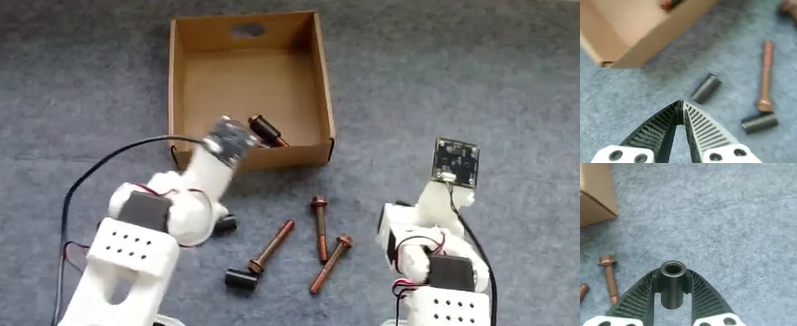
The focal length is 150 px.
From the lens, the dark sleeve at pixel (x=706, y=88) is about 16 cm away.
Of the point at (x=636, y=48) and the point at (x=634, y=37), the one with the larger depth is the point at (x=634, y=37).
The point at (x=725, y=107) has a depth from the camera of 18 cm.
The point at (x=762, y=102) appears at a camera distance of 16 cm.
The camera depth at the point at (x=580, y=77) is 20 cm.
Weighing the point at (x=743, y=130) against the point at (x=723, y=142) for camera distance, the nearer is the point at (x=723, y=142).
